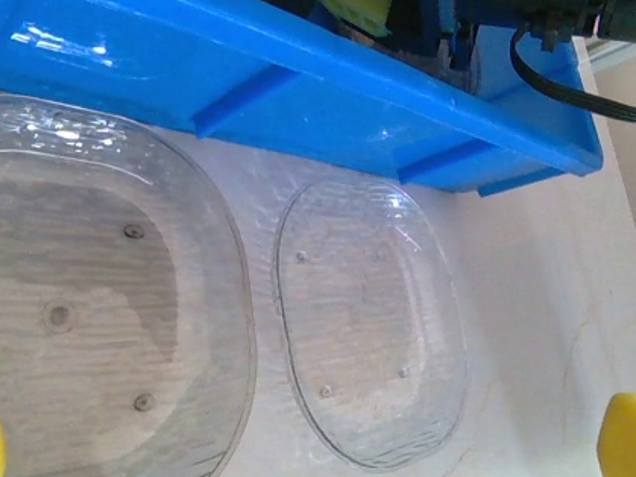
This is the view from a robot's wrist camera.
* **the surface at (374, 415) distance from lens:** 312 mm
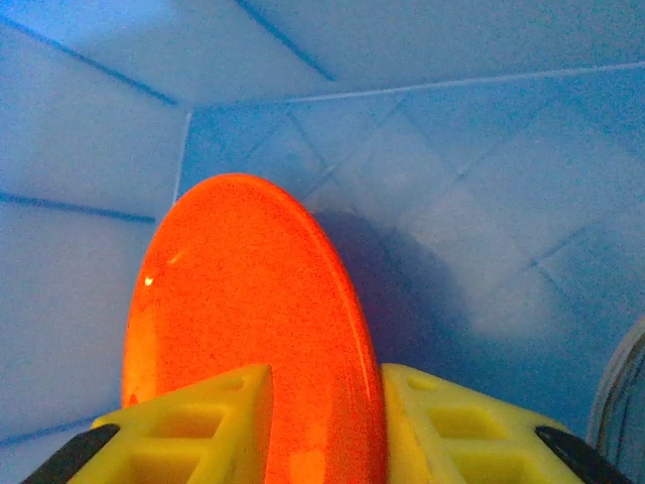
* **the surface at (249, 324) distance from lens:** 144 mm
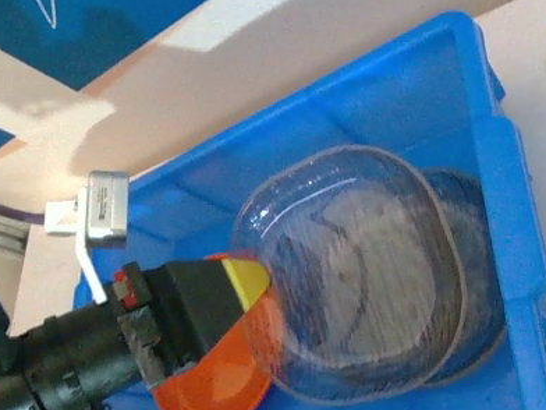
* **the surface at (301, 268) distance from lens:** 336 mm
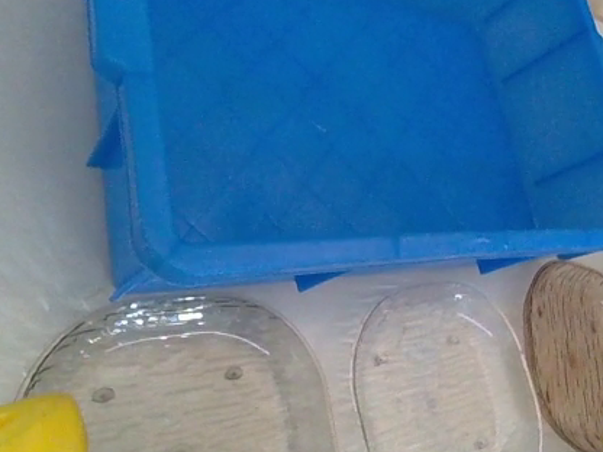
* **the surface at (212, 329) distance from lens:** 290 mm
